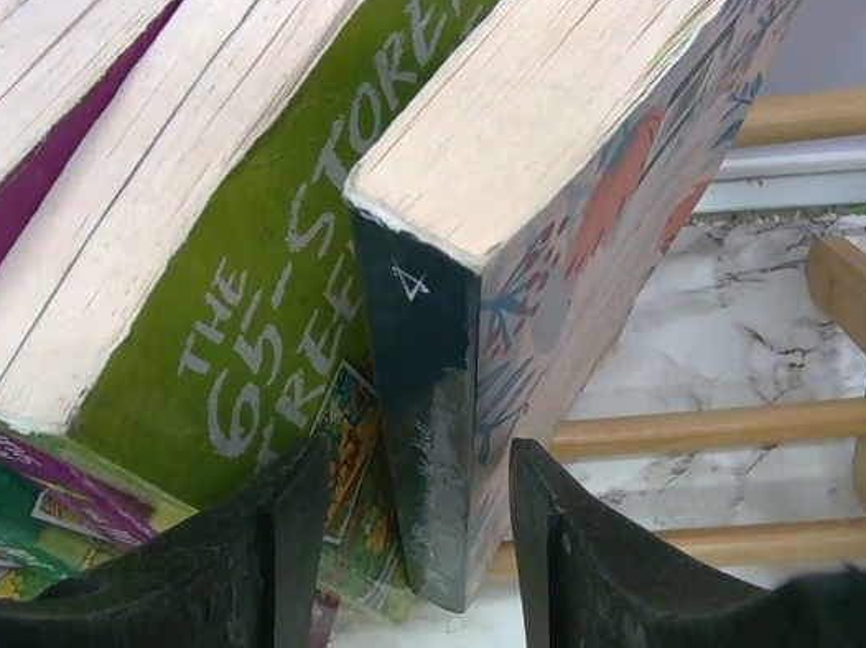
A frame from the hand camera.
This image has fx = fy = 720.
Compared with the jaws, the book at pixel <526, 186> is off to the right.
